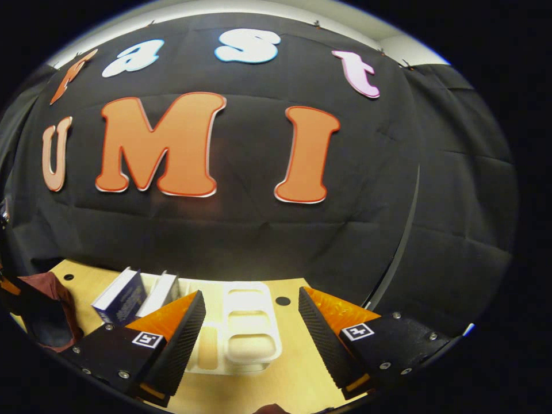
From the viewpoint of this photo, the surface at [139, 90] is 11.7 inches away.
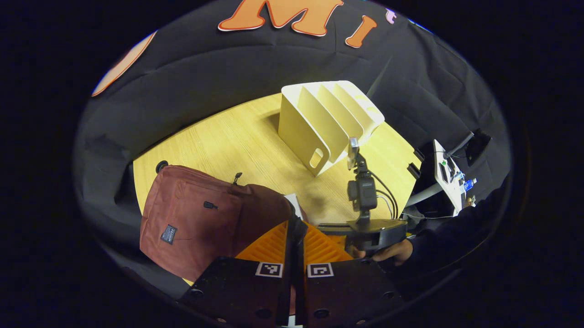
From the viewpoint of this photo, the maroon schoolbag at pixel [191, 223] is 9.2 inches away.
